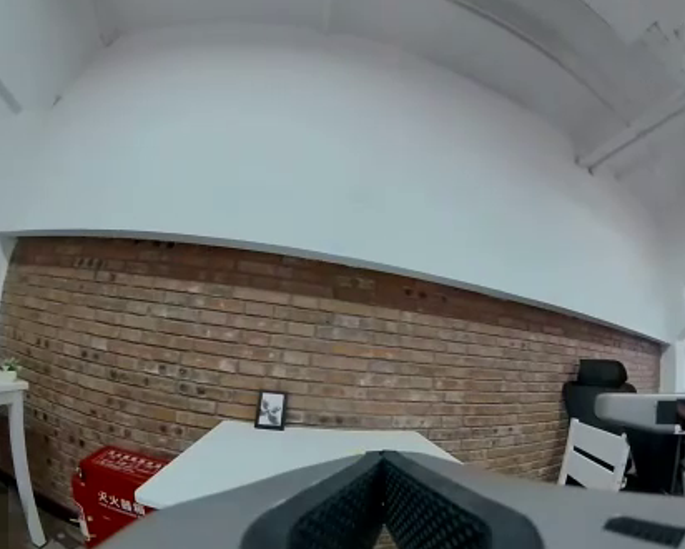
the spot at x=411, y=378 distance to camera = 98.3 centimetres
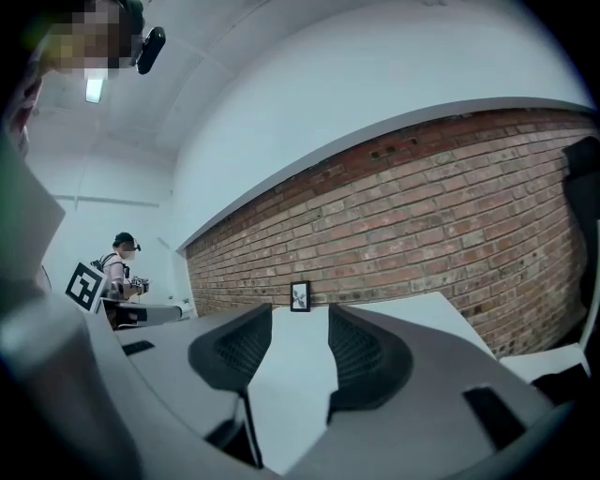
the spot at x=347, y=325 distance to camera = 7.1 centimetres
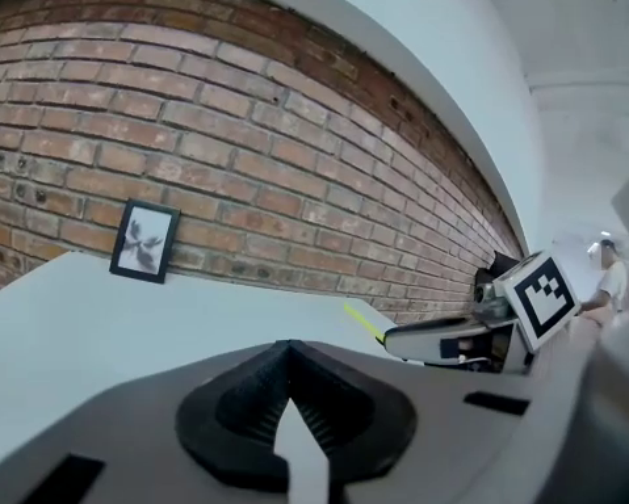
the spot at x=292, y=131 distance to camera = 40.4 centimetres
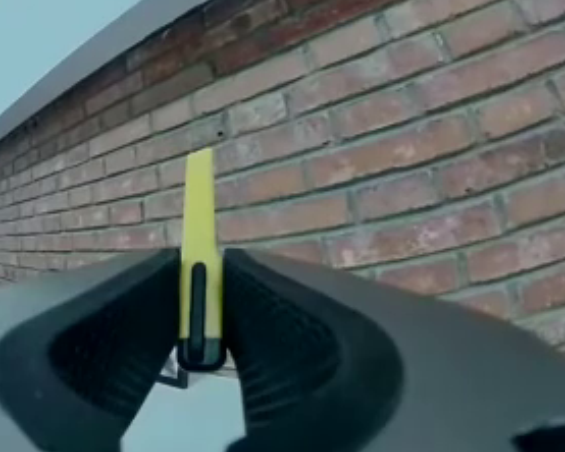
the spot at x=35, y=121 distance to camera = 77.8 centimetres
